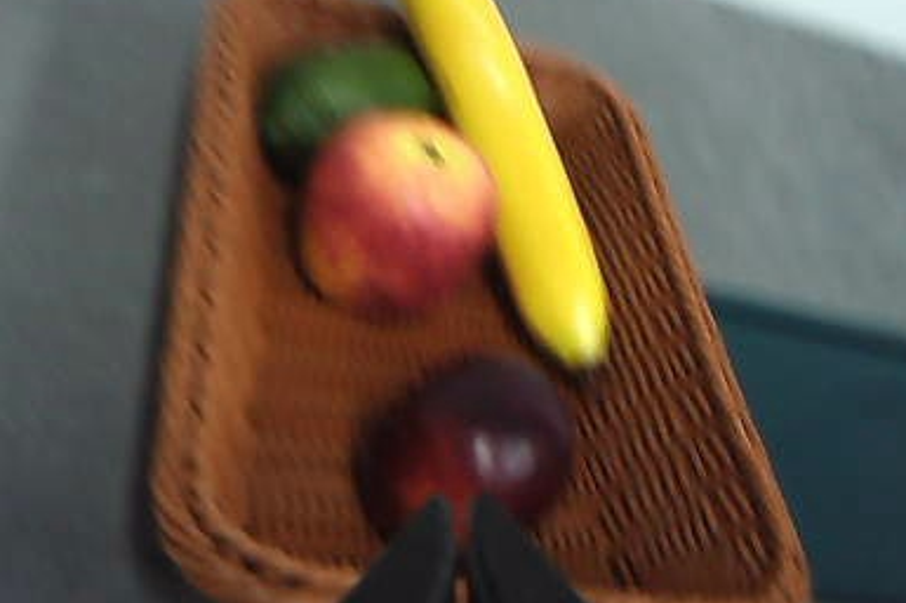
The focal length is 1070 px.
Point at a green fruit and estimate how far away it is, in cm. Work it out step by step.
Position in the image: (344, 88)
Opposite edges: (263, 132), (420, 64)
Apparent size = √((420 − 263)² + (132 − 64)²) = 171 px
True size ≈ 7.1 cm
Depth = focal length × true size ÷ apparent size = 1070 × 7.1 ÷ 171 = 44.4 cm
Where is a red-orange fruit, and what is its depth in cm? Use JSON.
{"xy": [394, 208], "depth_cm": 35.7}
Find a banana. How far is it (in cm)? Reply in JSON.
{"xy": [497, 128], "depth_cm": 42.2}
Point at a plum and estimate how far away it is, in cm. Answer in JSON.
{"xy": [474, 441], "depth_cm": 30.9}
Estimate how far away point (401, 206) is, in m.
0.357
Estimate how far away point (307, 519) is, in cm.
33.5
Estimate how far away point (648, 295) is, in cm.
41.7
